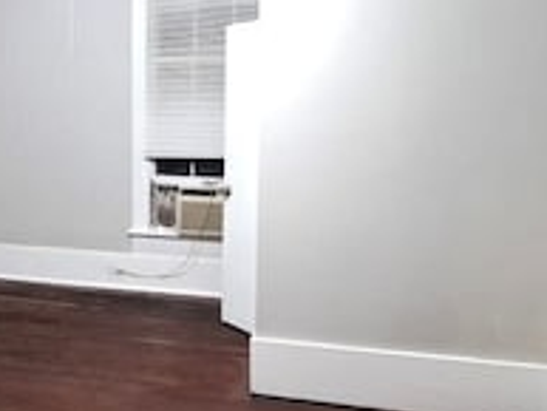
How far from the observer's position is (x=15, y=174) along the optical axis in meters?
5.00

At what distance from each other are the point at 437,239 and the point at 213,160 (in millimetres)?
2128

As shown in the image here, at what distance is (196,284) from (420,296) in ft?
6.73

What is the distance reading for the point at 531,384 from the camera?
3.12 m

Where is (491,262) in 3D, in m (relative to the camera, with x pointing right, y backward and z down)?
(0.79, -3.12, 0.21)

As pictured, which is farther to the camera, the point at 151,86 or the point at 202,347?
the point at 151,86

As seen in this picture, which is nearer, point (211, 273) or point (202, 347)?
point (202, 347)

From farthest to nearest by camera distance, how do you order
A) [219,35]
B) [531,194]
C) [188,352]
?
1. [219,35]
2. [188,352]
3. [531,194]

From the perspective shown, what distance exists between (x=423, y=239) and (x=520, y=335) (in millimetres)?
491

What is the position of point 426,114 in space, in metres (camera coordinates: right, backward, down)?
(0.56, -3.07, -0.36)

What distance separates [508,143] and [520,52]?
0.34 meters

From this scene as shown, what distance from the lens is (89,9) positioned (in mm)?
4793

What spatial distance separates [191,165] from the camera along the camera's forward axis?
4980 millimetres

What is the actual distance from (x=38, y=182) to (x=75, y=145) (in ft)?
1.24

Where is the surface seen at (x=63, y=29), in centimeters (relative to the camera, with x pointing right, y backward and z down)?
(-142, -483, -118)

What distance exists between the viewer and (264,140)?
3166 mm

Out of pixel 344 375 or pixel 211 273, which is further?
pixel 211 273

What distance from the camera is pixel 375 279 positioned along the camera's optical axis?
10.4 feet

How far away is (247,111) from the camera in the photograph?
416cm

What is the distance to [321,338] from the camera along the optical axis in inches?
127

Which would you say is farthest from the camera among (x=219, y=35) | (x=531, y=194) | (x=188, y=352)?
(x=219, y=35)

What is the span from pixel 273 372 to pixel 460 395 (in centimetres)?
71

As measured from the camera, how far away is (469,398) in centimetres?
316
